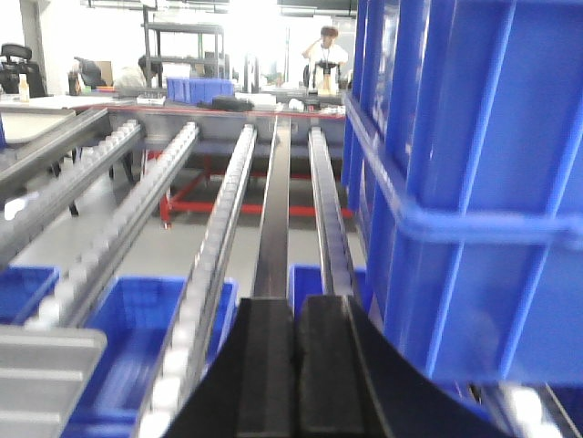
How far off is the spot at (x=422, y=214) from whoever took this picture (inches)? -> 12.9 inches
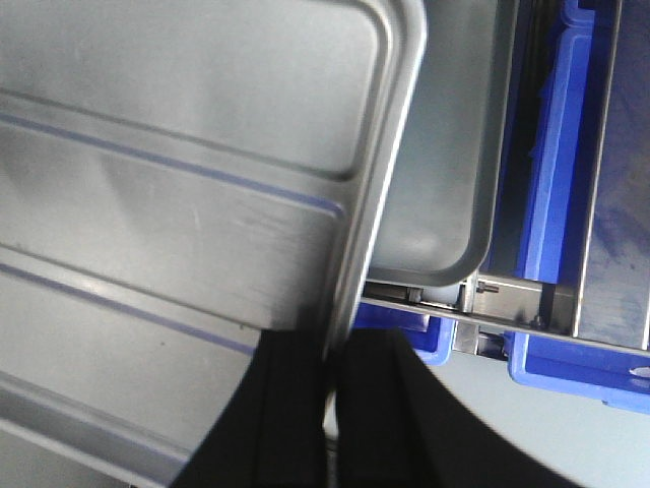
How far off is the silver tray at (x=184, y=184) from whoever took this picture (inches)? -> 5.4 inches
